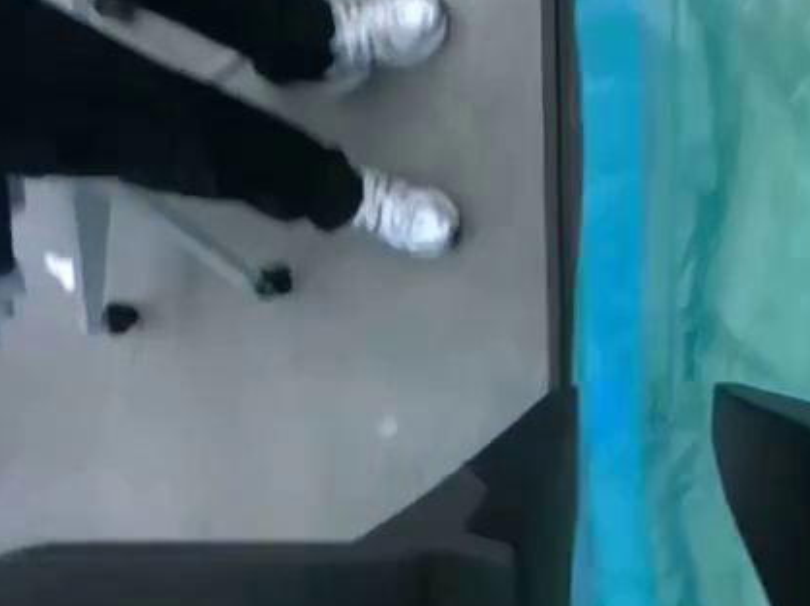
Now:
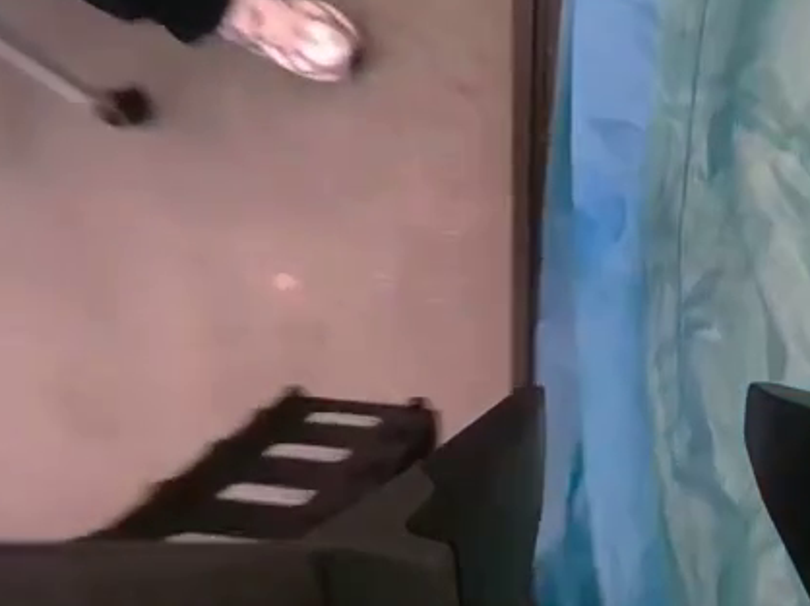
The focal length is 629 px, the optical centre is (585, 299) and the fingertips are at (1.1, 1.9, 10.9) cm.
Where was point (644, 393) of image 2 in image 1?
[648, 541]
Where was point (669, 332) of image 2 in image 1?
[665, 493]
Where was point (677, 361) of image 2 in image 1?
[672, 517]
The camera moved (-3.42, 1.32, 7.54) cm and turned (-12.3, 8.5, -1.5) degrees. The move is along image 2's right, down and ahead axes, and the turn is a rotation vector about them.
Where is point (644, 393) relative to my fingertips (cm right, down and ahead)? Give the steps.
Match in image 1: (648, 541)
Lens distortion: small
With the camera's turn undone = (648, 541) rotated by (12.3, -8.5, 1.5) degrees = (549, 395)
Disparity in x = 549 − 644 = -95 px
Pixels from centre = 549 − 585 = -36 px
Depth = (focal length × move right − pixels from centre × move ahead) / disparity = (629 × (-3.42) − (-36) × 7.54) / (-95) = (-2151.18 − (-271.44)) / (-95) = -1879.74 / (-95) = 19.8 cm
Right of the camera = (x − centre x) × depth / focal length = (644 − 585) × 19.8 / 629 = 1.9 cm
Down from the camera = (y − centre y) × depth / focal length = (393 − 299) × 19.8 / 629 = 3.0 cm
From the fingertips = (right, down, depth) − fingertips = (1.9, 3.0, 19.8) − (1.1, 1.9, 10.9) = (0.8, 1.1, 8.9) cm
Would closing now pinch that exact spot? no
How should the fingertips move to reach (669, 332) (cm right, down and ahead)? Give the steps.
Match in image 1: (665, 493)
Lens distortion: small
With the camera's turn undone = (665, 493) rotated by (12.3, -8.5, 1.5) degrees = (566, 352)
Disparity in x = 566 − 669 = -103 px
Pixels from centre = 566 − 585 = -19 px
Depth = (focal length × move right − pixels from centre × move ahead) / disparity = (629 × (-3.42) − (-19) × 7.54) / (-103) = (-2151.18 − (-143.26)) / (-103) = -2007.92 / (-103) = 19.5 cm
Right of the camera = (x − centre x) × depth / focal length = (669 − 585) × 19.5 / 629 = 2.6 cm
Down from the camera = (y − centre y) × depth / focal length = (332 − 299) × 19.5 / 629 = 1.0 cm
From the fingertips = (right, down, depth) − fingertips = (2.6, 1.0, 19.5) − (1.1, 1.9, 10.9) = (1.5, -0.9, 8.6) cm
Would closing now pinch that exact spot? no
